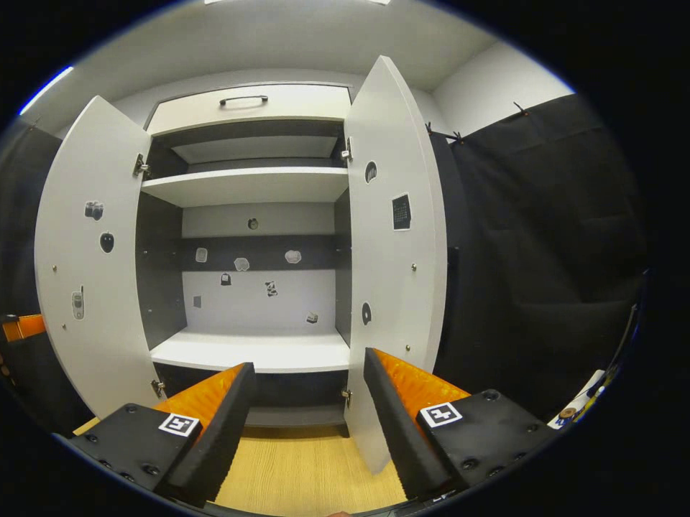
### Checking: how far is the white shoe cabinet located at (251, 186) from my camera right now?
A: 18.1 inches
B: 9.1 inches
C: 35.9 inches
D: 4.6 inches
A

### From the camera's point of view, is the point at (484, 211) more than 20 inches away?
A: Yes
B: No
A

### Tell me the distance from the camera to the drawer located at (248, 108).
A: 14.9 inches
B: 32.4 inches
A

